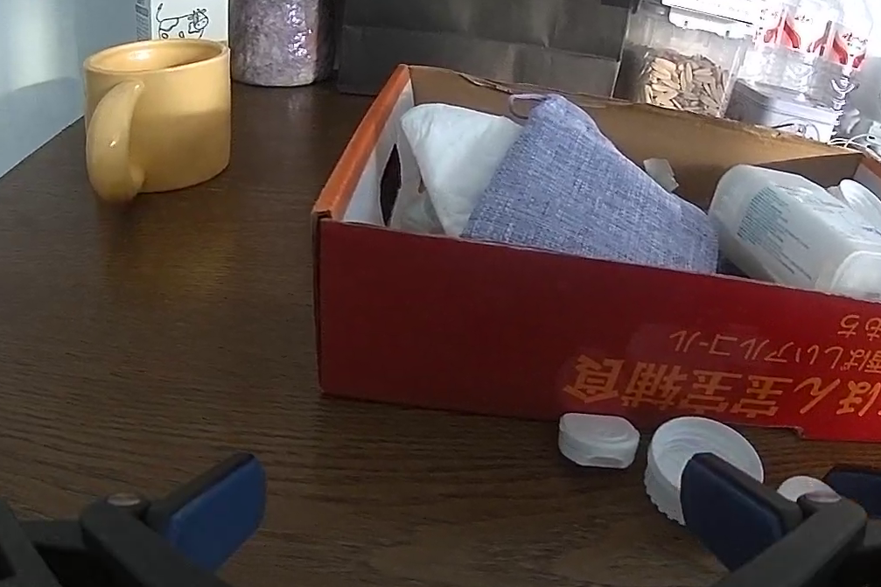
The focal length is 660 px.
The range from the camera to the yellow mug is 0.324 m.
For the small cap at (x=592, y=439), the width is 0.027 m.
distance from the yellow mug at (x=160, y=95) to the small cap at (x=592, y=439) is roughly 0.291 m
